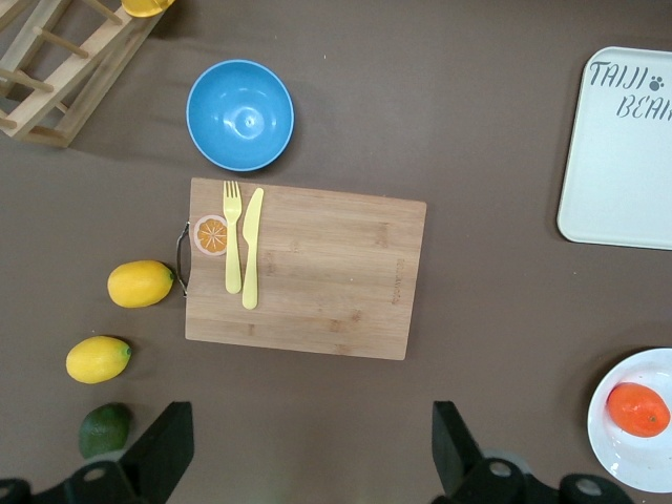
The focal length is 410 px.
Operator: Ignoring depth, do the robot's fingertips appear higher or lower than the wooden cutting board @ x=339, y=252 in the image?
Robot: The robot's fingertips are lower in the image.
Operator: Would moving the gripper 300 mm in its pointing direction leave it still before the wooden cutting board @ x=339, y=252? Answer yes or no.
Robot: yes
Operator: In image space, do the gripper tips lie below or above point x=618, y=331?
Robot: In the image, the gripper tips are below point x=618, y=331.
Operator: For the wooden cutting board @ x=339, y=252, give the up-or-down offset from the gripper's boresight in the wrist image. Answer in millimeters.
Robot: Offset is 31 mm up.
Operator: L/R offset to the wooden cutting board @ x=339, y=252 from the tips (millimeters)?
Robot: 10 mm right, roughly.
